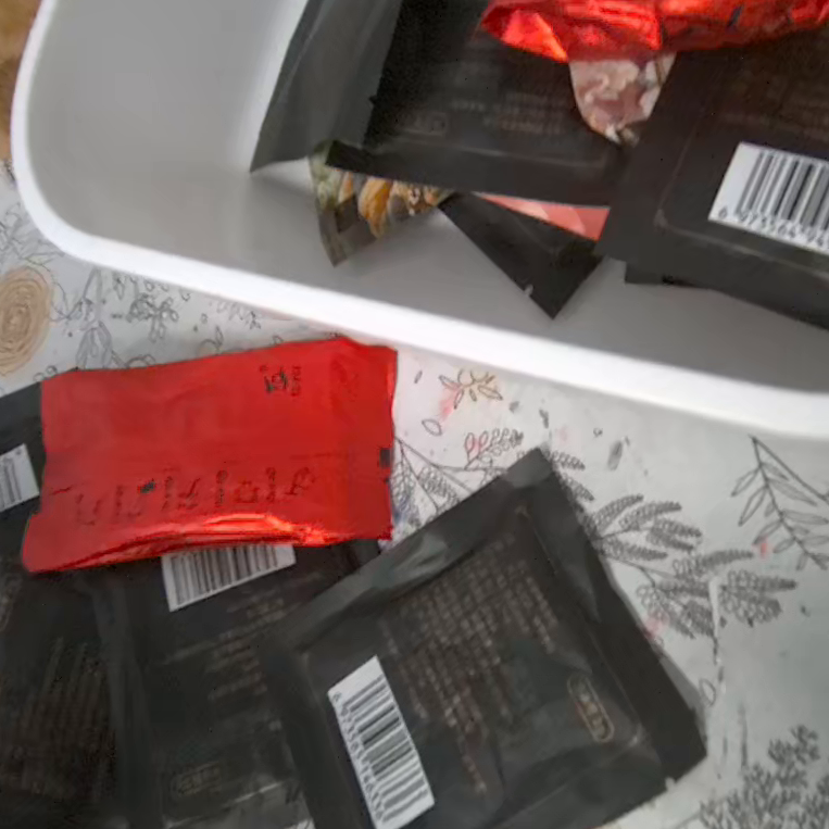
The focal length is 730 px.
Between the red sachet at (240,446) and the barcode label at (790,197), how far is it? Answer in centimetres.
My estimate is 14 centimetres.

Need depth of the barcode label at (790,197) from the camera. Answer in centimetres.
Looks like 15 centimetres.

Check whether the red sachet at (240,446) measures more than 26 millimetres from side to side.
Yes

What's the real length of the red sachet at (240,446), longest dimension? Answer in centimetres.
Maybe 10 centimetres.

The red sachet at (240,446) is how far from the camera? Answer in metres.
About 0.19 metres.

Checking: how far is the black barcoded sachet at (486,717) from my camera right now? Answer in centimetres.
Close to 17 centimetres.

